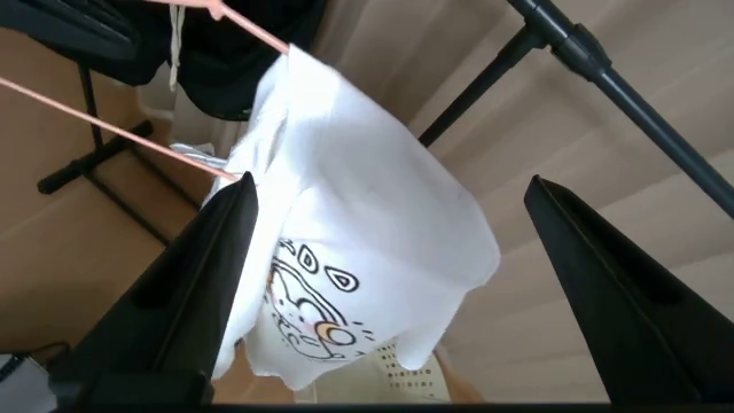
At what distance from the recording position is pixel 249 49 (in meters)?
0.71

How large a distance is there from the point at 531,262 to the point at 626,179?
1.102 ft

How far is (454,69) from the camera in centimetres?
71.2

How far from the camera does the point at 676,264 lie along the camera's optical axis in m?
0.74

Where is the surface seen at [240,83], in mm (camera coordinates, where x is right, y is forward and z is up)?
(-260, 769, 253)

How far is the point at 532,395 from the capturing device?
4.493 feet

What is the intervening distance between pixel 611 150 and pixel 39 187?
153.6 centimetres

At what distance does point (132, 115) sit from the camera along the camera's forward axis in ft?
4.52

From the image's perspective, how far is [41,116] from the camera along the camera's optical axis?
4.068 feet

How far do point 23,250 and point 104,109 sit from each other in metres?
0.55

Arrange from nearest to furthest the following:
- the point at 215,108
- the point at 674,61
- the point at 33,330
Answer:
the point at 674,61
the point at 215,108
the point at 33,330

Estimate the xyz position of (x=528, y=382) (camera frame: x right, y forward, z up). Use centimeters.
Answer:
(58.5, 134.1, -63.9)

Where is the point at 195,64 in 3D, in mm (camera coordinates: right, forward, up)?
(-323, 703, 267)

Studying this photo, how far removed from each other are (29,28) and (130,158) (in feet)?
2.61

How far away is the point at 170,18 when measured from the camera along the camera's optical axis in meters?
0.62

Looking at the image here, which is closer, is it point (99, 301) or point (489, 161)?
point (489, 161)

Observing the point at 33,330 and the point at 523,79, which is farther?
the point at 33,330

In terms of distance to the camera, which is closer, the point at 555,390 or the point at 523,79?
the point at 523,79

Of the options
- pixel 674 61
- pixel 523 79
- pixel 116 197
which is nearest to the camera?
pixel 674 61

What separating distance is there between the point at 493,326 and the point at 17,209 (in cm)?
151.9

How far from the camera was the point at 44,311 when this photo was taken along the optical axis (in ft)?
3.40

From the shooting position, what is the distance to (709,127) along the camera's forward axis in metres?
0.57

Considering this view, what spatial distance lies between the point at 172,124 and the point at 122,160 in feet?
0.69
